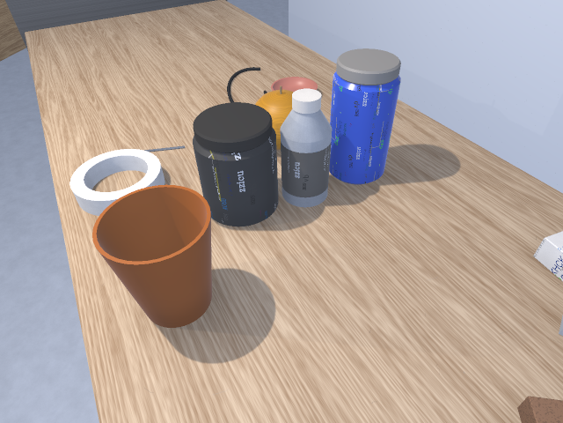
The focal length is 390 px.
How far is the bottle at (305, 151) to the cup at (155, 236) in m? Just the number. 0.17
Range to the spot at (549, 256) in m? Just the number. 0.38
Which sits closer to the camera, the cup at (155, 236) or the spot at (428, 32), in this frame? cup at (155, 236)
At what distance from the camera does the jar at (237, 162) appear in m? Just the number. 0.38
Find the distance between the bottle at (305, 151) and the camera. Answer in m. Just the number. 0.41
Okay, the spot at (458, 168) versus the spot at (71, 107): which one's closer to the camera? spot at (458, 168)
